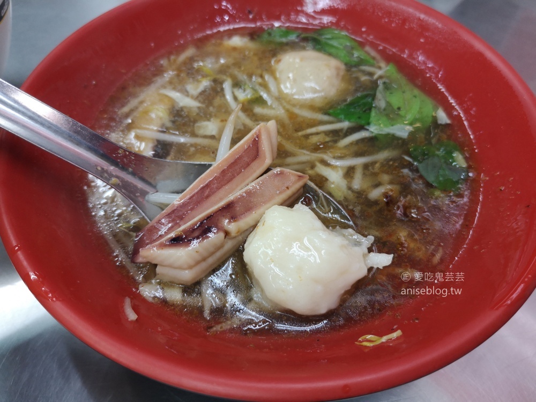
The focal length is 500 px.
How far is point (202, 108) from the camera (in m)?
0.17
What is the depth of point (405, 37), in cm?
17.6
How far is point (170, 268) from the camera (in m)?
0.13
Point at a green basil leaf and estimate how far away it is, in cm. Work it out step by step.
Pixel: (400, 103)
Endpoints: (378, 88), (430, 124)
Size in the image = sqrt((430 - 378)^2 + (124 - 88)^2) = 63 px
True size ≈ 2.1 cm
Depth = focal length * true size / size in the image = 500 * 2.1 / 63 = 16.7 cm
